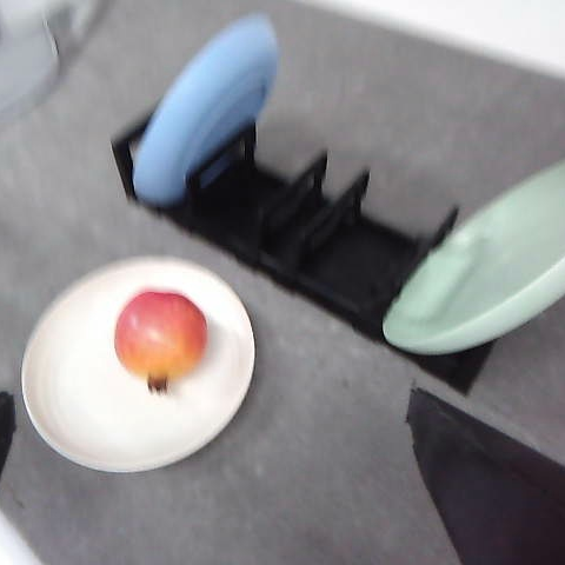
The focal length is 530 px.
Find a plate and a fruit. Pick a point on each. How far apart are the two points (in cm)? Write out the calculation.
Plate: at (78, 412), depth ~ 45.7 cm
Fruit: at (160, 334), depth ~ 42.4 cm
Difference in the image plane ~ 10.1 cm
Depth difference = 45.7 - 42.4 = 3.3 cm
Straight-line distance = sqrt(difference in the image plane**2 + depth difference**2) = sqrt(10.1**2 + 3.3**2) = 10.6 cm
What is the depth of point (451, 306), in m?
0.45
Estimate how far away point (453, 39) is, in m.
0.76
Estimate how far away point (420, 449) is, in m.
0.11
